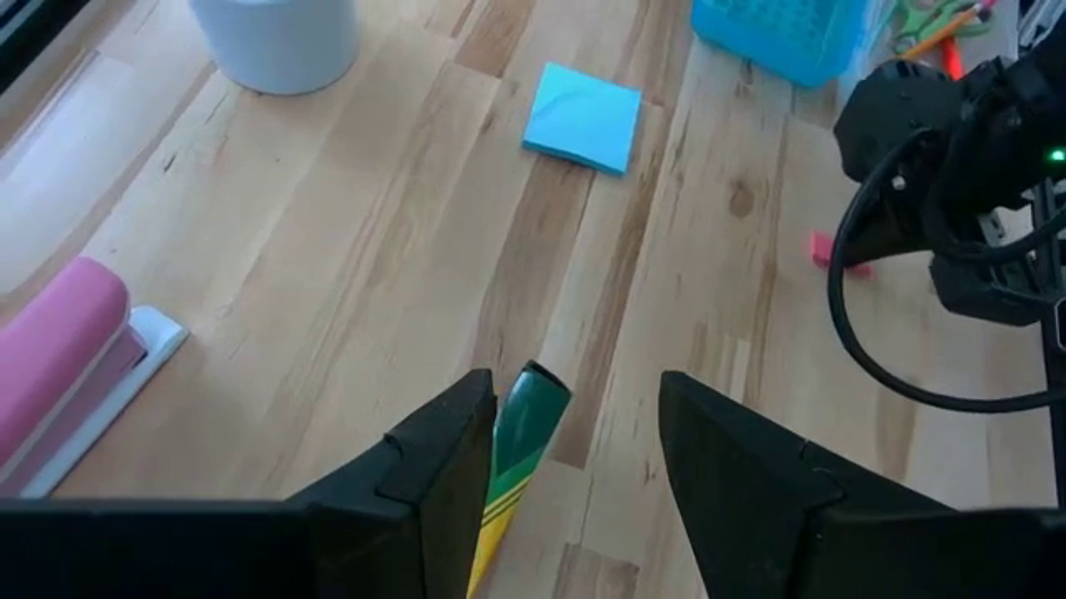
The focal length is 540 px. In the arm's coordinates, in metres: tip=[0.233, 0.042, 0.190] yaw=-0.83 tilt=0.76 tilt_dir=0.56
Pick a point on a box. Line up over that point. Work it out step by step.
Box: at (520, 436)
Spot straight below the gripper: (507, 469)
Error right in the picture ≈ 0.006 m
Error up in the picture ≈ 0.014 m
Picture right, in the arm's axes = (cos(yaw), sin(yaw)) = (cos(-0.83), sin(-0.83)) = (0.675, -0.738)
Picture up, in the arm's axes = (-sin(yaw), cos(yaw)) = (0.738, 0.675)
Move = error right * picture right + error up * picture up = 0.006 * (0.675, -0.738) + 0.014 * (0.738, 0.675) = (0.014, 0.005) m
Target = tip + move = (0.233, 0.042) + (0.014, 0.005) = (0.247, 0.047) m
Length of the move = sqrt(0.014^2 + 0.005^2) = 0.015 m
Lined up before moving (within 0.02 m)? 0.015 < 0.02, so yes
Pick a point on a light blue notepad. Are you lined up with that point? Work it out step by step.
Light blue notepad: at (582, 115)
Spot straight below the gripper: (507, 469)
Error right in the picture ≈ 0.056 m
Error up in the picture ≈ 0.257 m
Picture right, in the arm's axes = (cos(yaw), sin(yaw)) = (cos(-0.83), sin(-0.83)) = (0.675, -0.738)
Picture up, in the arm's axes = (-sin(yaw), cos(yaw)) = (0.738, 0.675)
Move = error right * picture right + error up * picture up = 0.056 * (0.675, -0.738) + 0.257 * (0.738, 0.675) = (0.227, 0.132) m
Target = tip + move = (0.233, 0.042) + (0.227, 0.132) = (0.460, 0.174) m
Length of the move = sqrt(0.227^2 + 0.132^2) = 0.263 m
Lined up (within 0.02 m)? 0.263 >= 0.02, so no
